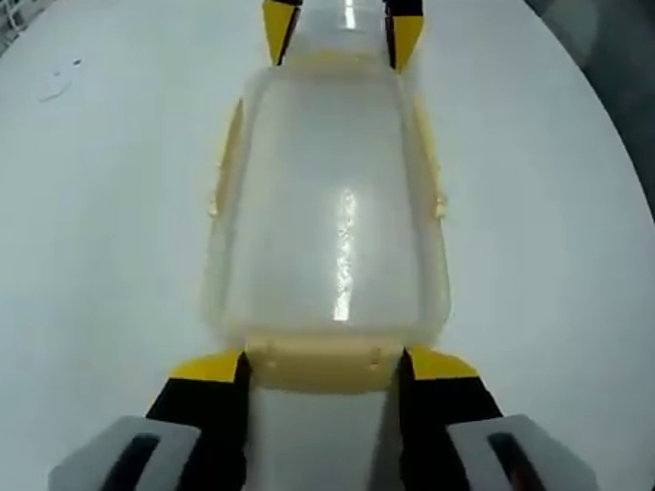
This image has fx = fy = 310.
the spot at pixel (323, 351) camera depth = 11 cm
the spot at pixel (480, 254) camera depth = 15 cm
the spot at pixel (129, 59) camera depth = 22 cm
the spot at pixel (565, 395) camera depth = 11 cm
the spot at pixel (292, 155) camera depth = 17 cm
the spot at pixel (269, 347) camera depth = 11 cm
